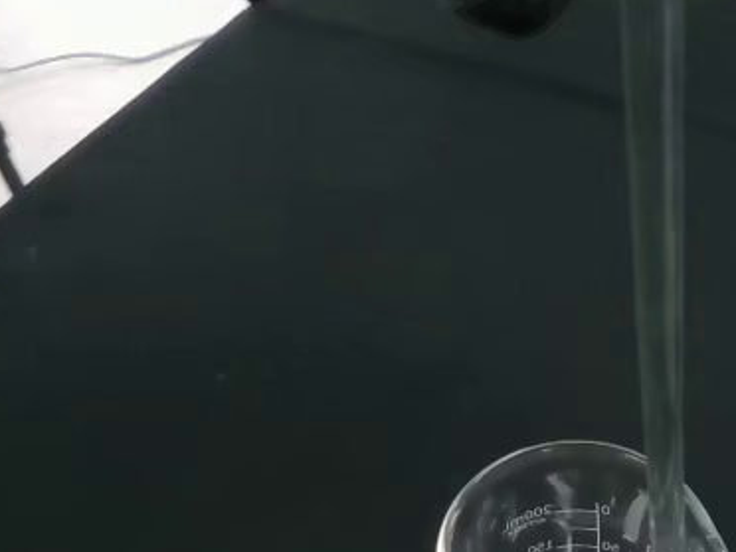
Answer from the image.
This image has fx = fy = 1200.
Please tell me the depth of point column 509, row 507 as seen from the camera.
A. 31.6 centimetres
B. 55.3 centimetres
A
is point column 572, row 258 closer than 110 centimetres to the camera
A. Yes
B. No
A
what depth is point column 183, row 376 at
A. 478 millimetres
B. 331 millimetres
A
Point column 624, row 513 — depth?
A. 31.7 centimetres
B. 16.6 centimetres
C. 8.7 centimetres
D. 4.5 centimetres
A
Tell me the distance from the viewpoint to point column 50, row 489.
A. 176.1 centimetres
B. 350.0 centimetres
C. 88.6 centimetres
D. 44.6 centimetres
D
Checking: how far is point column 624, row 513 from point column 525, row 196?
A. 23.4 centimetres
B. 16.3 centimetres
A
